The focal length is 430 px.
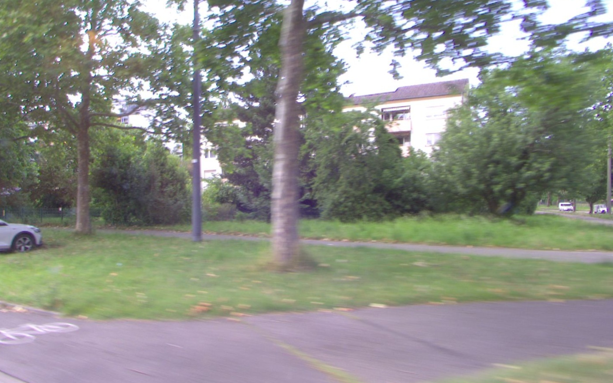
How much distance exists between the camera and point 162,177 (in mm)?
27270

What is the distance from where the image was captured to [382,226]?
19490 millimetres

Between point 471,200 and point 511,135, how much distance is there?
3.98m

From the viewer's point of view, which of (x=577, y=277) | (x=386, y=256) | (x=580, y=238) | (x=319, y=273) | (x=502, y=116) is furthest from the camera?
(x=502, y=116)

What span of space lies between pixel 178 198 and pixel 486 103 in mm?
18604

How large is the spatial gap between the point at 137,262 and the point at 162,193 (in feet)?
62.8

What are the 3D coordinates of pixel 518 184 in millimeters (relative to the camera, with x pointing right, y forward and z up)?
(9792, 20880, 308)

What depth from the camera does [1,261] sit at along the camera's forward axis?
994 centimetres

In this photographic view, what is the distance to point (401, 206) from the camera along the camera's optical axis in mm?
24577

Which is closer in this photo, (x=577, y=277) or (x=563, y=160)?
(x=577, y=277)

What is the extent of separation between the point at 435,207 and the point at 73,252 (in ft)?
73.2

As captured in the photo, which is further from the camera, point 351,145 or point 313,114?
point 351,145

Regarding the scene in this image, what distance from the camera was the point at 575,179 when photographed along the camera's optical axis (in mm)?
20784

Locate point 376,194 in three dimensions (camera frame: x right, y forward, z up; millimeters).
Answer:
(3917, 24819, -160)

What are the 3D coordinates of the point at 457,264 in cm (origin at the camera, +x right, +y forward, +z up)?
(349, 1030, -165)

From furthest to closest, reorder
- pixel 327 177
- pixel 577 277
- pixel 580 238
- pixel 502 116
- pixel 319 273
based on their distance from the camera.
pixel 327 177, pixel 502 116, pixel 580 238, pixel 577 277, pixel 319 273

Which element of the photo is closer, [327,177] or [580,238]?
[580,238]

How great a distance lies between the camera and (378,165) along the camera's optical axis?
942 inches

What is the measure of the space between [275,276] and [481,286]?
337 centimetres

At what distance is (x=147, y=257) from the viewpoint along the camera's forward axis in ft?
32.1

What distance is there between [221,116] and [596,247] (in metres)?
15.0

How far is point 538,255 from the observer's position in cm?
1320

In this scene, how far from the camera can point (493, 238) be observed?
50.1 ft
